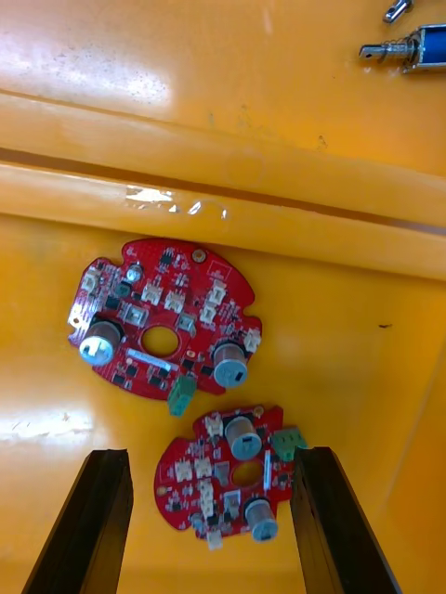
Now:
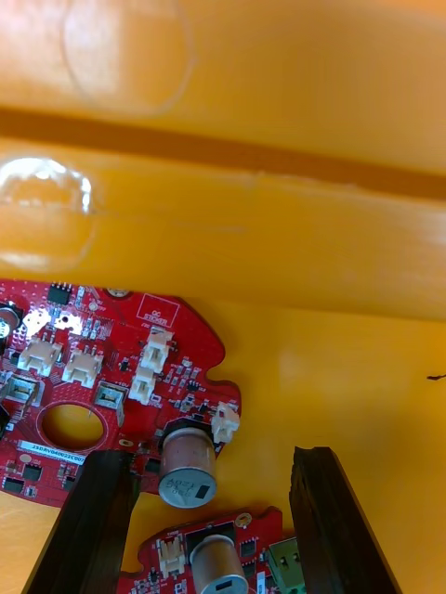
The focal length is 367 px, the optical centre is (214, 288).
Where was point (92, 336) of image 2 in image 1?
[180, 284]
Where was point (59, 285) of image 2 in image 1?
[167, 253]
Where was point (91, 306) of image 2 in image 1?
[182, 266]
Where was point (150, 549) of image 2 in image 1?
[201, 423]
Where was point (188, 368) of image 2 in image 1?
[232, 306]
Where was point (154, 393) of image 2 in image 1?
[213, 319]
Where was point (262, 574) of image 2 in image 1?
[268, 451]
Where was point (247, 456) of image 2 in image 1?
[263, 369]
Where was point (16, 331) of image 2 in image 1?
[139, 279]
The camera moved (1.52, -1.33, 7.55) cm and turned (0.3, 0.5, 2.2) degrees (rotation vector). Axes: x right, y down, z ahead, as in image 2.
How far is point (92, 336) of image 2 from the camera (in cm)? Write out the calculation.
Same point in image 1: (180, 284)
Lens distortion: small
Without the rotation = (180, 284) rotated by (-0.3, -0.5, -2.2) degrees = (177, 287)
Disparity in x = 177 - 92 = 85 px
Pixels from centre = 177 - 214 = -37 px
Depth = (focal length · move right - pixels from centre · move ahead) / disparity = (367 · 1.52 - (-37) · 7.55) / 85 = (557.84 - (-279.35)) / 85 = 837.19 / 85 = 9.8 cm
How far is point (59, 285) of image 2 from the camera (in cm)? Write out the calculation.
Same point in image 1: (167, 253)
Lens distortion: small
Without the rotation = (167, 253) rotated by (-0.3, -0.5, -2.2) degrees = (162, 257)
Disparity in x = 162 - 59 = 103 px
Pixels from centre = 162 - 214 = -52 px
Depth = (focal length · move right - pixels from centre · move ahead) / disparity = (367 · 1.52 - (-52) · 7.55) / 103 = (557.84 - (-392.6)) / 103 = 950.44 / 103 = 9.2 cm
